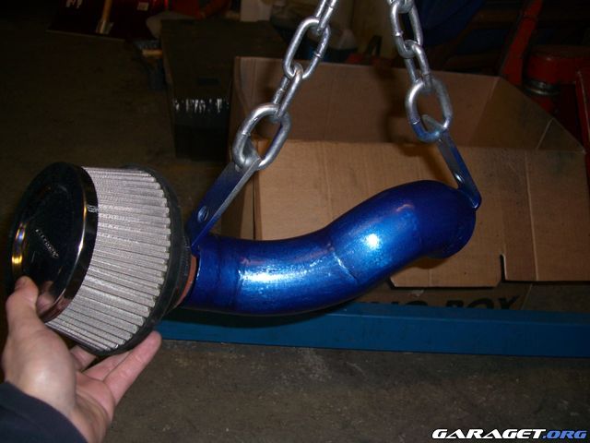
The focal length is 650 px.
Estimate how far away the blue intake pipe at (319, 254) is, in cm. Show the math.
Opposite edges: (188, 291), (475, 217)
Physical size: about 27.7 cm
Apparent size = sqrt((475 - 188)^2 + (291 - 217)^2) = 296 px
Distance = focal length * physical size / apparent size = 650 * 27.7 / 296 = 60.8 cm
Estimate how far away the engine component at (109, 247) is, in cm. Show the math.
Opposite edges: (99, 167), (99, 356)
Physical size: about 15.5 cm
Apparent size = 356 - 167 = 189 px
Distance = focal length * physical size / apparent size = 650 * 15.5 / 189 = 53.3 cm
